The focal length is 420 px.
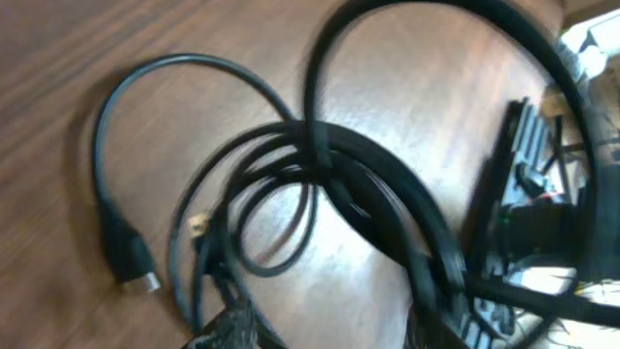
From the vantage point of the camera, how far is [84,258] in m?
0.218

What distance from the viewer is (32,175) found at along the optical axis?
0.695 feet

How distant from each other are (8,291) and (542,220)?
1.301ft

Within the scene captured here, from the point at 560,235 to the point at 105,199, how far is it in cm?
36.1

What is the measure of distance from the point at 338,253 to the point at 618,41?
276.8 centimetres

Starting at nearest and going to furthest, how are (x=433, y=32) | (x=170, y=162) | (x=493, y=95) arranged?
1. (x=170, y=162)
2. (x=433, y=32)
3. (x=493, y=95)

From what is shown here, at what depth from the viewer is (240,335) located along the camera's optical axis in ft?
0.251

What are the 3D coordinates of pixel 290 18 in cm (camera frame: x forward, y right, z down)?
(32.6, -1.4, -12.1)

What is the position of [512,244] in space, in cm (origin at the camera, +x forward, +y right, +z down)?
(39.5, 19.9, 6.9)

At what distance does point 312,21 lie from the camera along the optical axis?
1.116ft

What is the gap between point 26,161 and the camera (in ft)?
0.692

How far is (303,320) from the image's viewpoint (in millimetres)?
287

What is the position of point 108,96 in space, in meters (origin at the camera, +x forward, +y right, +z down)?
(0.237, -0.110, -0.043)

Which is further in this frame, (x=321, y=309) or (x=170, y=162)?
(x=321, y=309)

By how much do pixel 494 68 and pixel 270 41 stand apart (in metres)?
0.336

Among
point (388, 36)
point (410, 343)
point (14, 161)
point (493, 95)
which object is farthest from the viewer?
point (493, 95)

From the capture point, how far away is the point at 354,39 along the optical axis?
1.195 ft

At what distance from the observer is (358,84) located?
1.178 feet

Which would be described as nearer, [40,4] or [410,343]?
[410,343]

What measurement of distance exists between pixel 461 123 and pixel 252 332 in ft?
1.350

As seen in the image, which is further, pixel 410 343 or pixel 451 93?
pixel 451 93

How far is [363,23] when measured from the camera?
37.5 cm

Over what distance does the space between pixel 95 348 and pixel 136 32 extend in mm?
175
